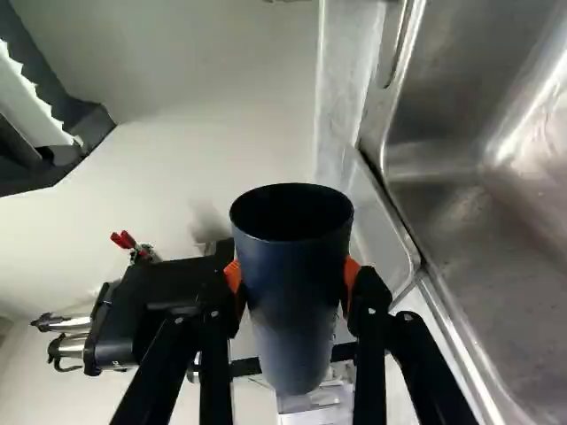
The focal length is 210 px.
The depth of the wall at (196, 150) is 0.51 metres.
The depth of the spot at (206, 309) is 0.12 metres.
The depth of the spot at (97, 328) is 0.47 metres.
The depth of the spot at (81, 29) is 0.33 metres.
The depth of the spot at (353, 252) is 0.54 metres.
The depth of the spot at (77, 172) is 0.53 metres.
